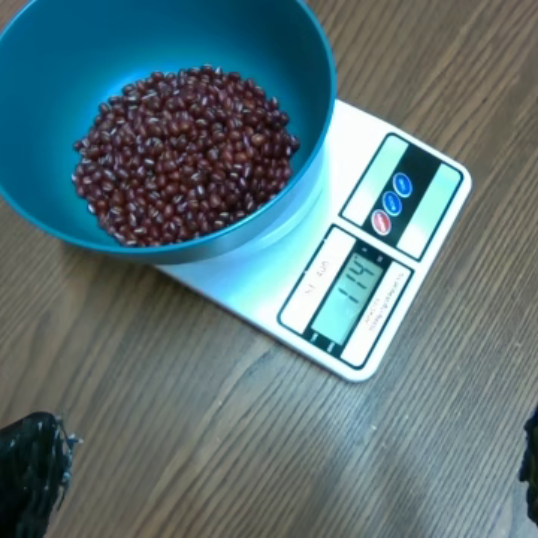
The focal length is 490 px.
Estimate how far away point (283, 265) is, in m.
0.279
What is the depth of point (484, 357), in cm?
28.2
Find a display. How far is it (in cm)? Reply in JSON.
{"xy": [360, 275], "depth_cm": 28.0}
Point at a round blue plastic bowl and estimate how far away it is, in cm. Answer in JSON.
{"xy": [78, 47], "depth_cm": 26.5}
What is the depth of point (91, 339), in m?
0.290
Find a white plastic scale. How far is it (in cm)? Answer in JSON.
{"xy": [320, 281], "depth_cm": 27.7}
